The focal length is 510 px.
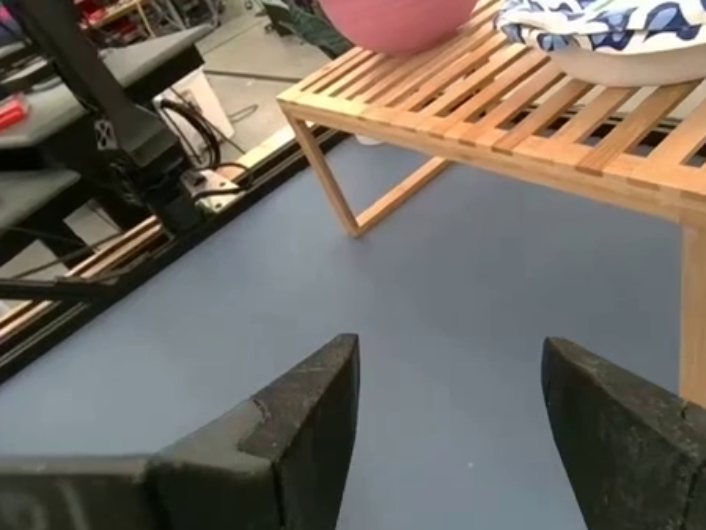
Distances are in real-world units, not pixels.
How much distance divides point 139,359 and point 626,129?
1.727 feet

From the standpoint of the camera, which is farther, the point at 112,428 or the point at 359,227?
the point at 359,227

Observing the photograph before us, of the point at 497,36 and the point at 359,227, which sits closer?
the point at 497,36

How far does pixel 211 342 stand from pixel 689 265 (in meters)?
0.453

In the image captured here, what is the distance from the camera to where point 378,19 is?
1.337ft

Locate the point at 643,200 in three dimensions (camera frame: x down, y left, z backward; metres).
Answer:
(-0.029, -0.130, -0.214)

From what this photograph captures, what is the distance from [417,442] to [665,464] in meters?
0.317

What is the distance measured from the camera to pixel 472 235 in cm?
50.6

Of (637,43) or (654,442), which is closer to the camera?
(654,442)

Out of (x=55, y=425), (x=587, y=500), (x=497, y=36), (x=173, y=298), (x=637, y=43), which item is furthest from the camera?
(x=173, y=298)

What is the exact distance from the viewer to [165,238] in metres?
0.765

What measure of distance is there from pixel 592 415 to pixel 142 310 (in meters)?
0.650

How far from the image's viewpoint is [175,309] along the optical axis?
628 millimetres

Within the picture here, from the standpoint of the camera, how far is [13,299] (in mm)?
652

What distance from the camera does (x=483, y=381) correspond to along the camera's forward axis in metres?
0.373

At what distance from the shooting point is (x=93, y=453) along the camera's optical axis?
0.492 meters

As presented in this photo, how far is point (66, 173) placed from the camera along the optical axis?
43.34 inches

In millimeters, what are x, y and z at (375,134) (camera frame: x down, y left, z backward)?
(-98, -18, -385)

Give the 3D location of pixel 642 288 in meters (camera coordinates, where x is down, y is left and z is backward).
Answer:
(0.018, -0.226, -0.374)

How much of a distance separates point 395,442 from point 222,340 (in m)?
0.245

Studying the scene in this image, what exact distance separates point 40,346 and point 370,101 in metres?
0.537

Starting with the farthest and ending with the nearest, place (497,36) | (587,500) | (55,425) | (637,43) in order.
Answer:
(55,425)
(497,36)
(637,43)
(587,500)

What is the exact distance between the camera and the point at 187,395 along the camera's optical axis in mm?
499
